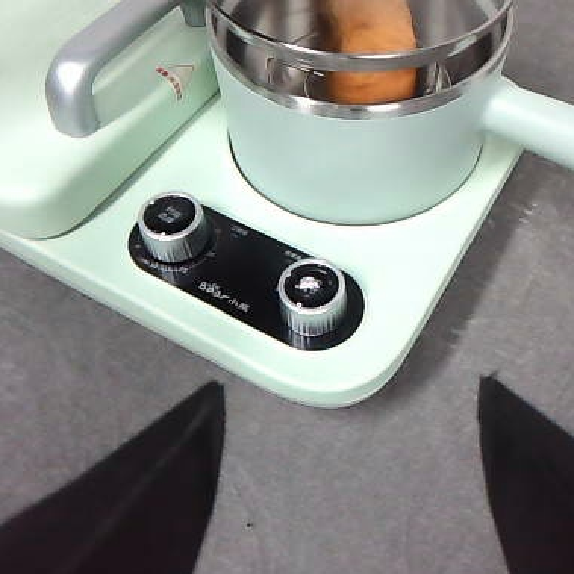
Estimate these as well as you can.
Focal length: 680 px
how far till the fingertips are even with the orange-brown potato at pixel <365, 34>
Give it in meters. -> 0.255 meters
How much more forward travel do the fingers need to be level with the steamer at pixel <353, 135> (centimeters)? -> 21.2 centimeters
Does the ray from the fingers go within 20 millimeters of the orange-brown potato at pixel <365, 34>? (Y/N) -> N
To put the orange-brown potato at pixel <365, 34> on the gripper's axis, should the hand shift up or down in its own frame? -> up
